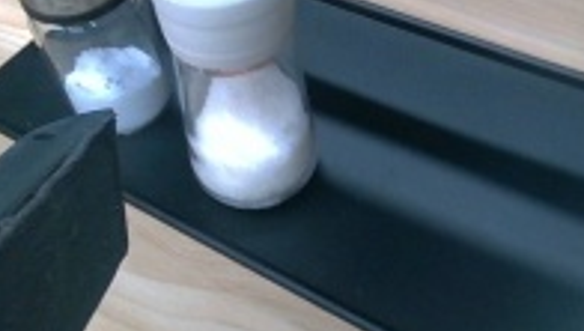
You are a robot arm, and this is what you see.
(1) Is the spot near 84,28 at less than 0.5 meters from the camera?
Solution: yep
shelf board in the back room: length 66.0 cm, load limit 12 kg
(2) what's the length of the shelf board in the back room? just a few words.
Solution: 66.0 cm
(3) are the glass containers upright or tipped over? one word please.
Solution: upright
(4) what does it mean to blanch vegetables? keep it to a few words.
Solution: boil briefly, then chill in ice water
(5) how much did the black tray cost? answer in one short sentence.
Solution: i can't tell the price of the tray from a photo.
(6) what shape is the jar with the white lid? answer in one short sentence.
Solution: it's roughly a cylinder with a rounded bottom edge.
